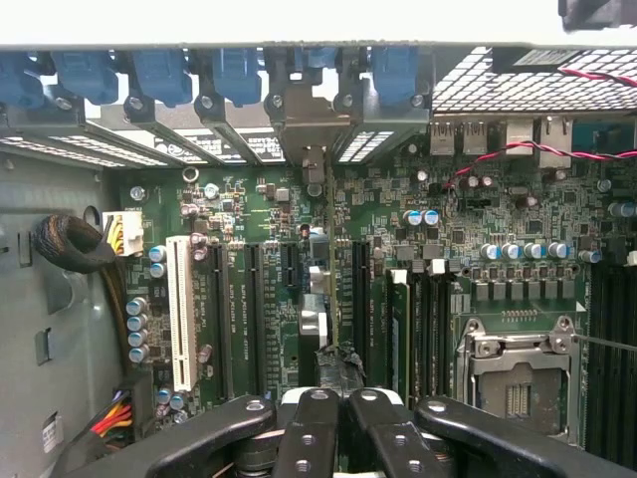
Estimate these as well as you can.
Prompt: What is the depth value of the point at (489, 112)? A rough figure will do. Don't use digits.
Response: Nineteen centimetres

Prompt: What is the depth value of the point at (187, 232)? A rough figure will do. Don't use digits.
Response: Twenty-two centimetres

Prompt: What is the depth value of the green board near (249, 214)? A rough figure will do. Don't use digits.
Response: Twenty-two centimetres

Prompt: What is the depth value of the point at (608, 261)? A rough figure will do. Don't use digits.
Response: Twenty-three centimetres

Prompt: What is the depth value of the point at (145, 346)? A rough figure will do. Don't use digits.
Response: Twenty-three centimetres

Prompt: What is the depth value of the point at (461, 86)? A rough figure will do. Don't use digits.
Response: Fifteen centimetres

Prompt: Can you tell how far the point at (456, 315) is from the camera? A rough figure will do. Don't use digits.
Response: Twenty-three centimetres

